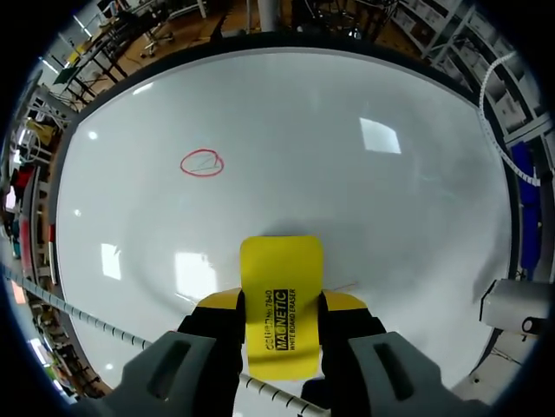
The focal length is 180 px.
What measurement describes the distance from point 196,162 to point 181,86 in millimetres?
114

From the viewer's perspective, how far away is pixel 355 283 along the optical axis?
128 millimetres

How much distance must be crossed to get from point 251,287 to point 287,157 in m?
0.098

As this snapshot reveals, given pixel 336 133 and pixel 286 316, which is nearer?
pixel 286 316

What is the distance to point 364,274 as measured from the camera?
0.128 metres

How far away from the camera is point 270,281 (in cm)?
9.4

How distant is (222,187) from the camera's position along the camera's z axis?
0.450 ft

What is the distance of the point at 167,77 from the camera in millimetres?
155

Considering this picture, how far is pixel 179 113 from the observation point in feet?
0.481

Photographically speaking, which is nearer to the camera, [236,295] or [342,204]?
[236,295]

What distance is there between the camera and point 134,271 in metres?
0.131

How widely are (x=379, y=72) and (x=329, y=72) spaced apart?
0.071 meters

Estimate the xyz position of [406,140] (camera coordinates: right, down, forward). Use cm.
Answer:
(12.2, -7.1, 13.9)

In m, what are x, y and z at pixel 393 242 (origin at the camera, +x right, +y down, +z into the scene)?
(0.092, 0.025, 0.130)

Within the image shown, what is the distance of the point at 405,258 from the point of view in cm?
12.8

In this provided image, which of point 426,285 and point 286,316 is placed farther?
point 426,285

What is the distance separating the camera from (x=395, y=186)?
5.31 inches

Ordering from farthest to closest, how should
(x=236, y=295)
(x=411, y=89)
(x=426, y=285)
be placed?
(x=411, y=89) → (x=426, y=285) → (x=236, y=295)

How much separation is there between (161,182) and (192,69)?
15.2 cm

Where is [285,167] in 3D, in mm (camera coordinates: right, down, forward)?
(3, -35, 138)

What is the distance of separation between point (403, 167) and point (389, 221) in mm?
53

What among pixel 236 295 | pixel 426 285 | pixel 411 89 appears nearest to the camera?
pixel 236 295
